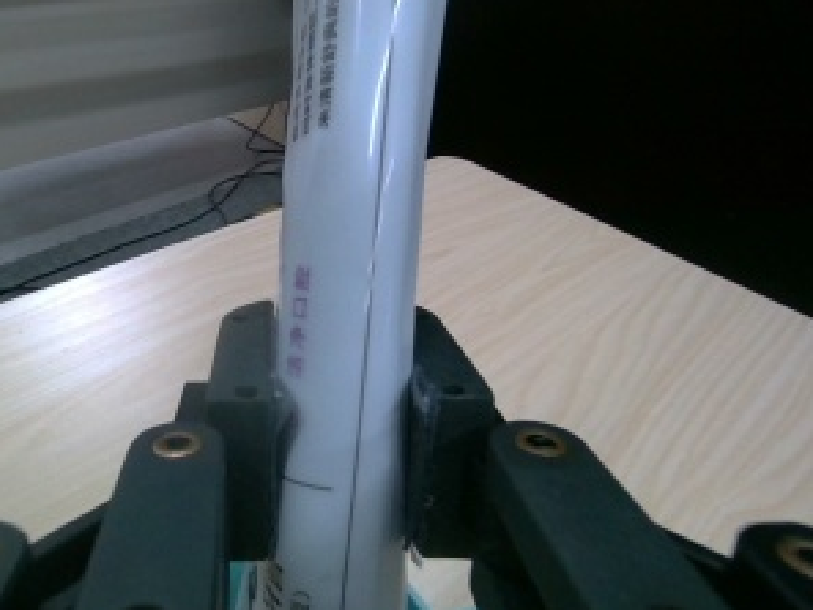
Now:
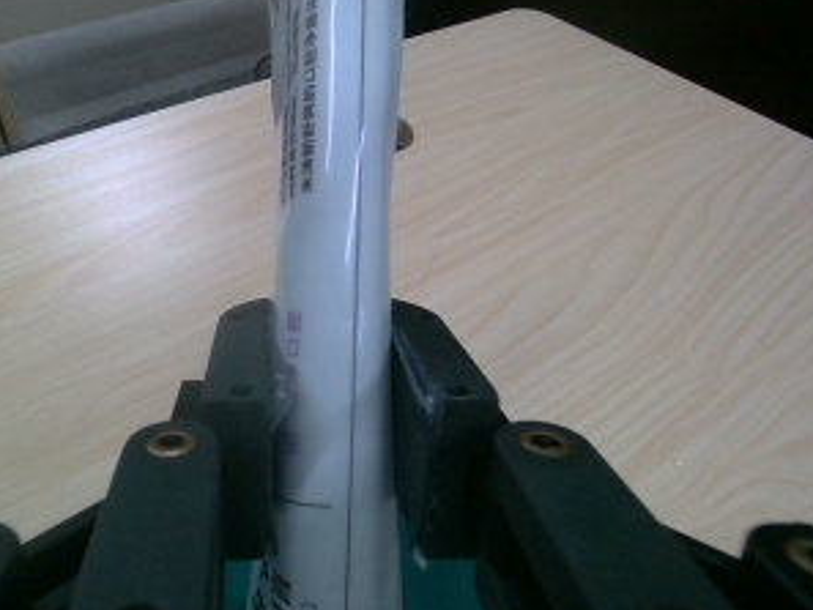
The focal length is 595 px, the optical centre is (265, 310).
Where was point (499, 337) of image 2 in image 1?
hidden
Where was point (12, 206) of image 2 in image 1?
out of view
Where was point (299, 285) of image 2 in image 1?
moved
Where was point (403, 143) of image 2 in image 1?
hidden
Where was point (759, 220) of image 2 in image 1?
[669, 346]
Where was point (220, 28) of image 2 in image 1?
[174, 159]
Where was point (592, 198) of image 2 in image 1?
[521, 332]
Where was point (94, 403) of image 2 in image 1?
hidden
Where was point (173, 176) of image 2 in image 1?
[131, 329]
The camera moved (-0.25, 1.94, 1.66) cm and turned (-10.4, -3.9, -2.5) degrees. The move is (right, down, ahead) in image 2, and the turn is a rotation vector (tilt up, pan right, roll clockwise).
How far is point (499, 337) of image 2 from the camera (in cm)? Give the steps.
Same point in image 1: hidden, so can't triangulate
Estimated depth: about 26.3 cm
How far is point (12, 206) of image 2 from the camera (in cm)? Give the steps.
Same point in image 1: out of view, so can't triangulate
Estimated depth: about 30.6 cm
